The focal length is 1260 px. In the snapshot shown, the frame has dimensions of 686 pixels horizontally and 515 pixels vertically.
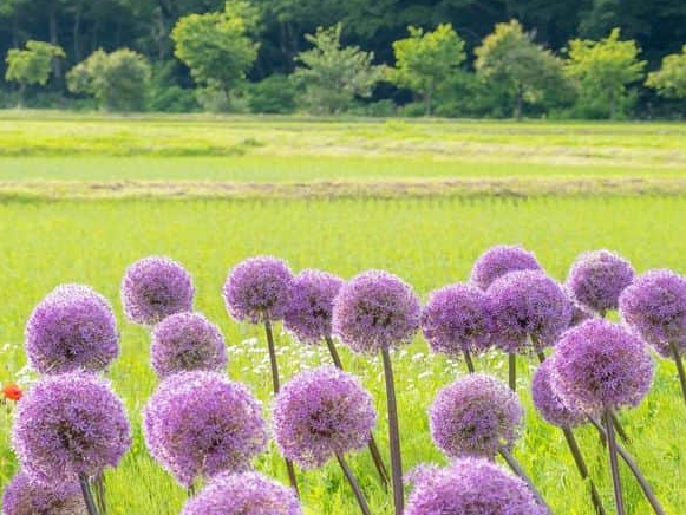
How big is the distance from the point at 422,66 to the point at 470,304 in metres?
47.4

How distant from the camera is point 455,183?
1905 cm

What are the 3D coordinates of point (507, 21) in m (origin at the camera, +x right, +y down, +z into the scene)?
(7.86, -11.28, 59.73)

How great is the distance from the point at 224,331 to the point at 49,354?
16.5 ft

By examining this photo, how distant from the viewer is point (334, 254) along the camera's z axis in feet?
39.9

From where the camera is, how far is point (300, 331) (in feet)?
12.2

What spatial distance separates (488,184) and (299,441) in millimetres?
16728

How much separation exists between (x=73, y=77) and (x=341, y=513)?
55.1 metres

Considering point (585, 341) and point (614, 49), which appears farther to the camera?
point (614, 49)

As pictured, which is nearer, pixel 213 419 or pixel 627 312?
pixel 213 419

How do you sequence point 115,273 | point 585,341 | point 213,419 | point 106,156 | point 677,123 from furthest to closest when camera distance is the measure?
point 677,123 → point 106,156 → point 115,273 → point 585,341 → point 213,419

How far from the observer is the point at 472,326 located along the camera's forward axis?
3.34 metres

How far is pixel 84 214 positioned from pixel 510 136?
19.1 meters

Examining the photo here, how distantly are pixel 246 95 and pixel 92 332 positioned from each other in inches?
2121

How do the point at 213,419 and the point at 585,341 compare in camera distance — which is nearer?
the point at 213,419

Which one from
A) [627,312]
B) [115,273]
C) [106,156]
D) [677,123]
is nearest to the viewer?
[627,312]

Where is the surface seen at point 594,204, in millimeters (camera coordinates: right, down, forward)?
(3417, -714, 17028)

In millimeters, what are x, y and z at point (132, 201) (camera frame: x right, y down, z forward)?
(-2972, -796, 17827)

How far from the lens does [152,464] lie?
14.4 ft

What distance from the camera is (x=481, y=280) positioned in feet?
13.8

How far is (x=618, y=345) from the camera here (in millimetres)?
2565

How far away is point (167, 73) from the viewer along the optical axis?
6280 cm

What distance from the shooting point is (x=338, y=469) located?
4287 millimetres
